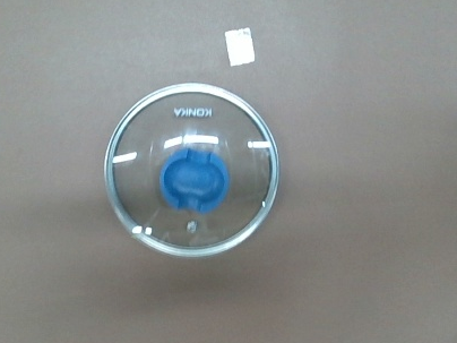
From the image, the width of the lid at (x=191, y=187) is estimated at 0.171 m.
The lid at (x=191, y=187) is at a depth of 0.400 m.
